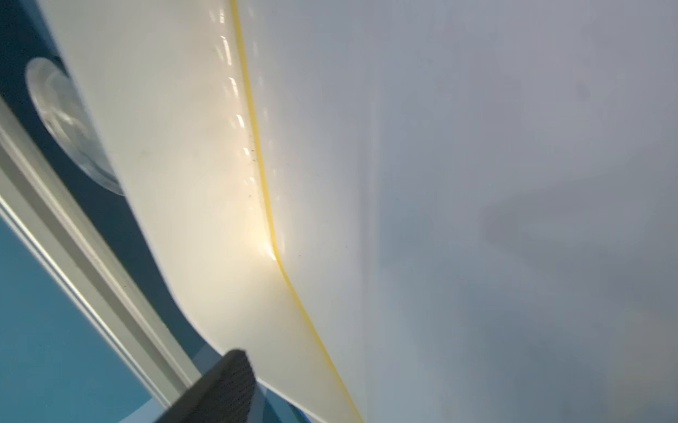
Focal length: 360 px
what depth is pixel (x=262, y=279) at
0.283 m.
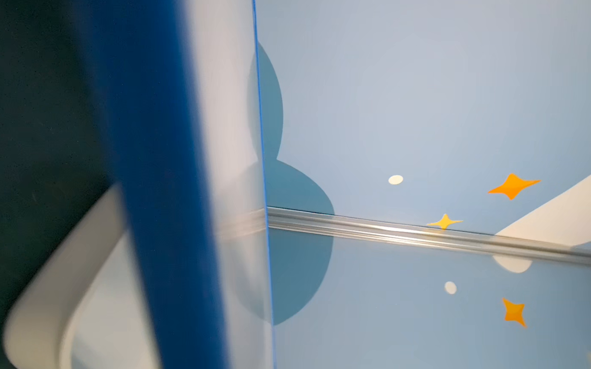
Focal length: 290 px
what depth is pixel (x=335, y=48) at
0.353 m.
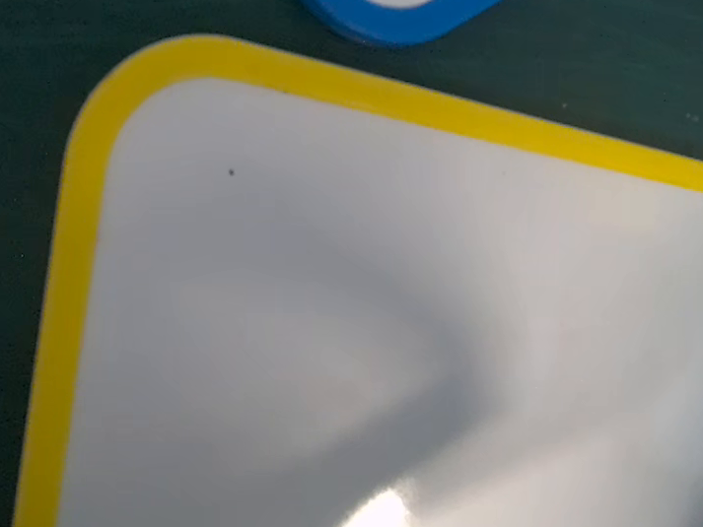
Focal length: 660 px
what depth is pixel (x=528, y=349) at
0.127 m.
